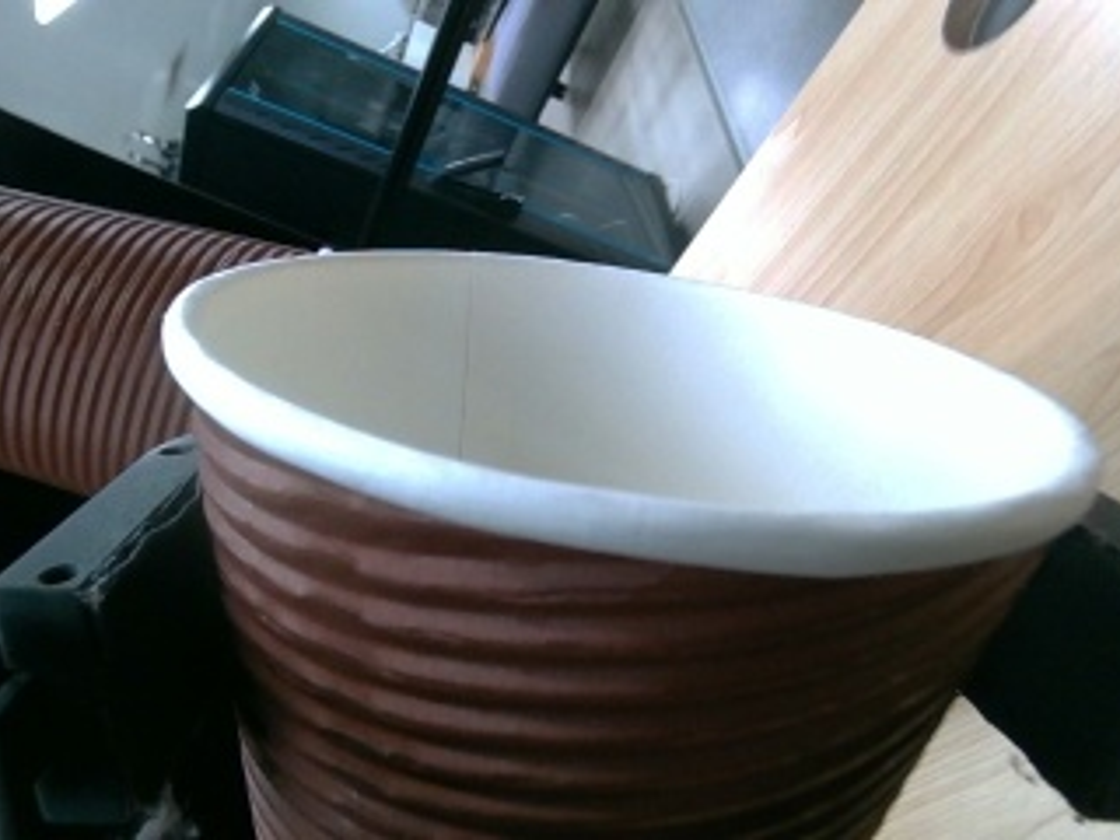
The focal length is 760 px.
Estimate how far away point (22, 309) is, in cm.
17.0
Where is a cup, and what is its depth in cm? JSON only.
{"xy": [635, 516], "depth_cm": 4.6}
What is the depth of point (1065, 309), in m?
0.225
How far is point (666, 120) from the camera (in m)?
2.336
